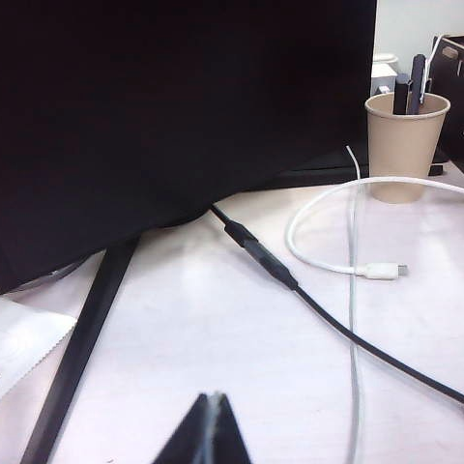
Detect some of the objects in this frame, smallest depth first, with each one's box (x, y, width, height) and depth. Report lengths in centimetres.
black pen: [393, 73, 17, 42], 39.8 cm
beige paper cup: [365, 93, 85, 110], 41.0 cm
black pen: [407, 54, 19, 61], 42.7 cm

